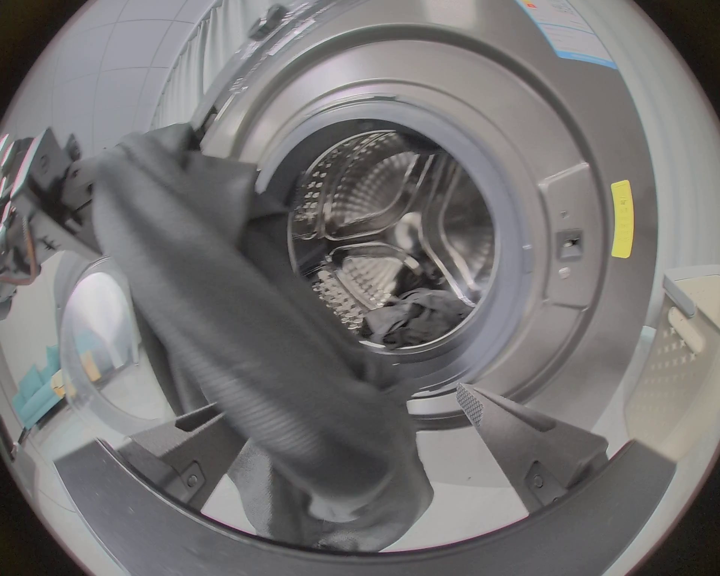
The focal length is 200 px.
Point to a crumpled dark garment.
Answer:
(416, 315)

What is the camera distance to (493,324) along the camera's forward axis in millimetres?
147

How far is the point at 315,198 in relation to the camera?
0.485 m

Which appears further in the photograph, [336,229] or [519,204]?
[336,229]

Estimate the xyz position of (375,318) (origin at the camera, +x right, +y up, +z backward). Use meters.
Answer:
(0.030, -0.062, -0.388)

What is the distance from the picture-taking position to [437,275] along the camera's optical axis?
1.449 feet

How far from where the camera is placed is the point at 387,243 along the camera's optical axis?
1.532ft

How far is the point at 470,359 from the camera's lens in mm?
168

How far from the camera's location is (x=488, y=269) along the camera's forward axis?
1.294 ft

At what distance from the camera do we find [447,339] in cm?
24.8

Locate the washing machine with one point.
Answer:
(481,82)

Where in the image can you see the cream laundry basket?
(675, 361)

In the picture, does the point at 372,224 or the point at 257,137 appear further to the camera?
the point at 372,224

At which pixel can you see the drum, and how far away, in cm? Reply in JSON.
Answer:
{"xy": [390, 202], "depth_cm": 42.7}

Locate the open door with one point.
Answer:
[97,330]

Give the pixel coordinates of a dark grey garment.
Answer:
(248, 330)

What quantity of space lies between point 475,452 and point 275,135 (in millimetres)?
494

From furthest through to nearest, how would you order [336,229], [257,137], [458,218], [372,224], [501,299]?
[336,229] → [372,224] → [458,218] → [257,137] → [501,299]

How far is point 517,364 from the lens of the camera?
147mm

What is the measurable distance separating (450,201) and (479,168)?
0.304 m

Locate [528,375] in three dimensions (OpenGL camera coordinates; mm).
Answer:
(164, -86, -144)

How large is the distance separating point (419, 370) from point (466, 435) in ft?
0.385

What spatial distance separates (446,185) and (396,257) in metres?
0.202
